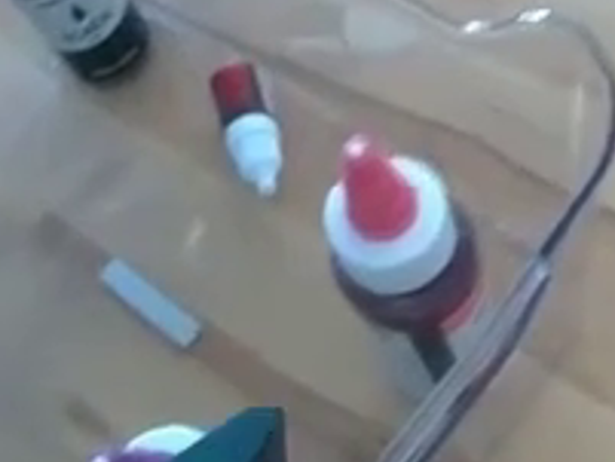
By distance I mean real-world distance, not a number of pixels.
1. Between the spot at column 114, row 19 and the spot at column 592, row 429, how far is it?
21.7 centimeters or so.
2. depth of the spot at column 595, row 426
About 28.1 centimeters.
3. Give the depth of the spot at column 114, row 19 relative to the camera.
Somewhere near 36.7 centimeters.
